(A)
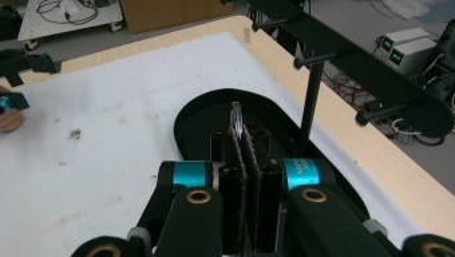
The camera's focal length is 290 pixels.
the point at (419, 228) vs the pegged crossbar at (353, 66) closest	the pegged crossbar at (353, 66)
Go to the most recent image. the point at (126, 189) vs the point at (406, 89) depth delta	17.0 cm
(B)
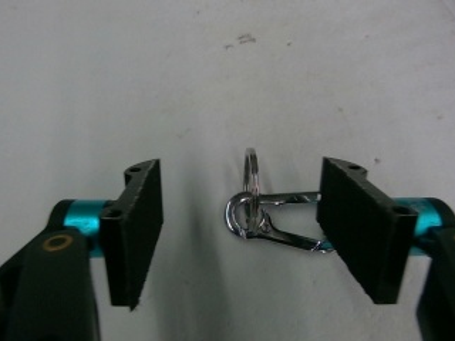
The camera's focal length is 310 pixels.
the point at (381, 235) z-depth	7.1 cm
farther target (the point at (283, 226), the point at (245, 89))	the point at (245, 89)
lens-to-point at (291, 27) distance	15.6 cm
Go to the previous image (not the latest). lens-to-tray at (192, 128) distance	42.7 cm
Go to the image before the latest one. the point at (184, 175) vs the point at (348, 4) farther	the point at (348, 4)
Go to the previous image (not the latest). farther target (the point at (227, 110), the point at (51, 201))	the point at (227, 110)
